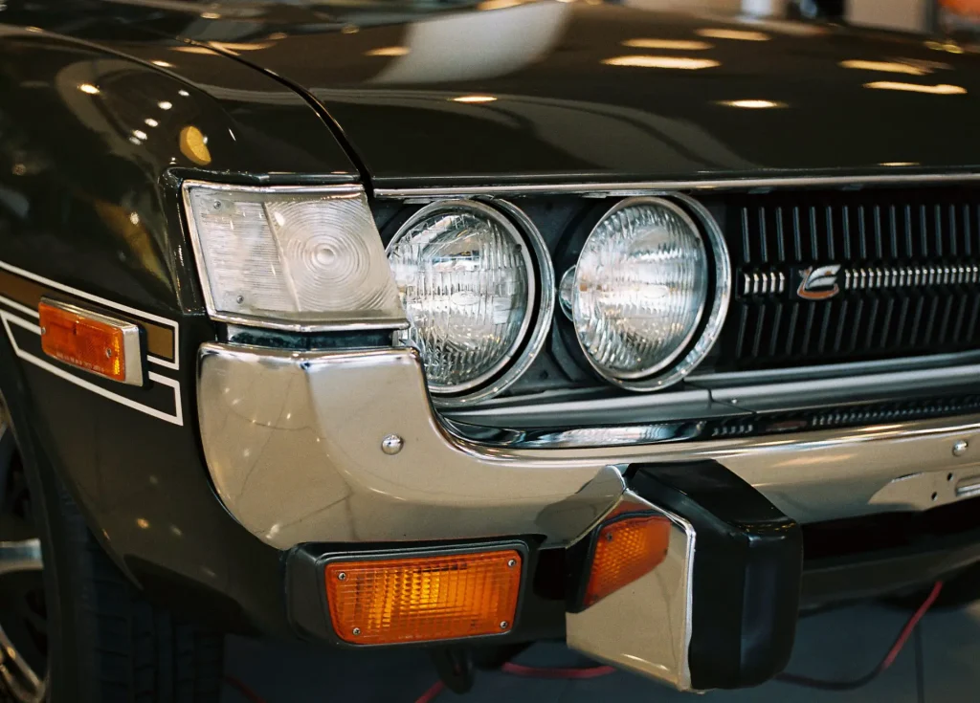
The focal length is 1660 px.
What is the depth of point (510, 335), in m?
1.298
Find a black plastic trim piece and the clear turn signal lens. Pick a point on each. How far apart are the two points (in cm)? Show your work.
Black plastic trim piece: at (731, 572), depth ≈ 119.7 cm
Clear turn signal lens: at (292, 256), depth ≈ 116.5 cm
Gap across the image ≈ 38.6 cm
Depth gap = 119.7 - 116.5 = 3.2 cm
Straight-line distance = √(gap across the image² + depth gap²) = √(38.6² + 3.2²) = 38.7 cm
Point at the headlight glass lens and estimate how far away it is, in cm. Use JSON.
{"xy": [462, 292], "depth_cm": 127.7}
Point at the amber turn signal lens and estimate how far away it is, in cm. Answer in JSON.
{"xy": [422, 596], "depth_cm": 123.9}
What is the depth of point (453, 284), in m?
1.272
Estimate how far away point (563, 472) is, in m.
1.231
